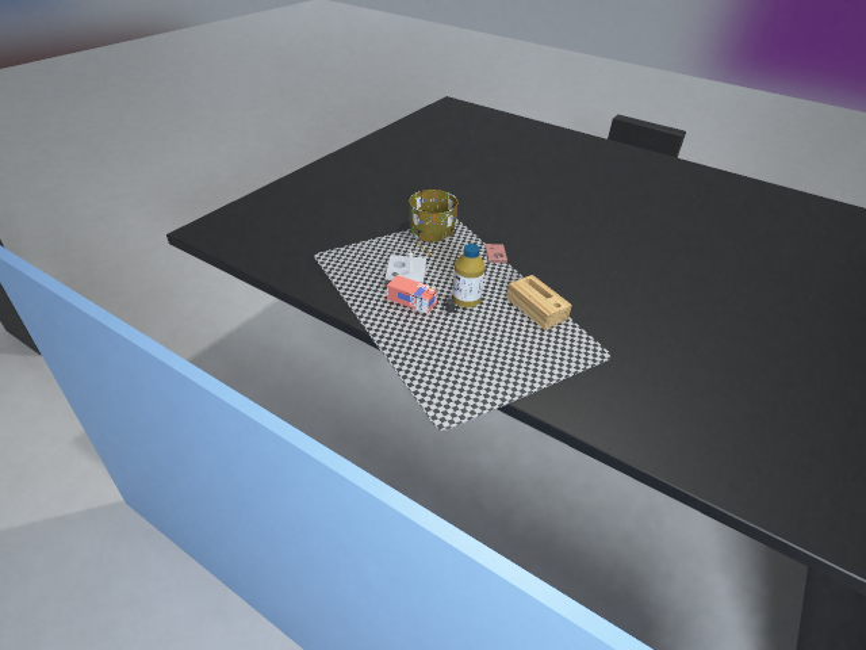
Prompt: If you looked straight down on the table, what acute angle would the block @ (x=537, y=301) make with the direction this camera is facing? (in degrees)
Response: Around 36°

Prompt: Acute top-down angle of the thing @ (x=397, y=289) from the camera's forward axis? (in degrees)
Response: Around 65°

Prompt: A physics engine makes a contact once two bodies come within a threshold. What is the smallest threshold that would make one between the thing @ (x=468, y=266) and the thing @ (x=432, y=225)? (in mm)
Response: Around 182mm

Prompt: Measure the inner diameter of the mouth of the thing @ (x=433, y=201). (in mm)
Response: Around 108mm

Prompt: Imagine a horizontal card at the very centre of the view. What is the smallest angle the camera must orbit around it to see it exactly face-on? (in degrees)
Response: Around 49°

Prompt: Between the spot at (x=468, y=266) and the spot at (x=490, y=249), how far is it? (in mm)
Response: Around 219mm

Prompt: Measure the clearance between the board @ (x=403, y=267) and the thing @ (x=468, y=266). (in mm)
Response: Around 63mm

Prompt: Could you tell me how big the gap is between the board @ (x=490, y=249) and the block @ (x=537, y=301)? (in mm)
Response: Around 99mm

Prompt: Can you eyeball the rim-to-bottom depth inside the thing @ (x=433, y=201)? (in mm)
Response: Around 70mm

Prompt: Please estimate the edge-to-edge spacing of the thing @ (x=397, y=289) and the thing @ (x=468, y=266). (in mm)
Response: Around 33mm

